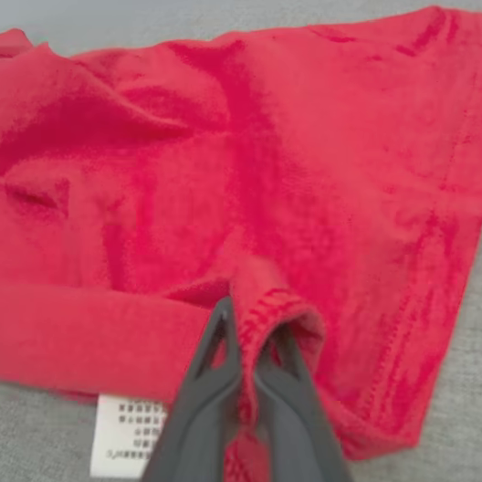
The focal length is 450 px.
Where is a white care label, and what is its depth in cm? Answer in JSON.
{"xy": [130, 434], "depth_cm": 14.7}
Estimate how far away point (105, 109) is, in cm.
20.6
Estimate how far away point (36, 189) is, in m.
0.208
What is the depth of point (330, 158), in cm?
17.1
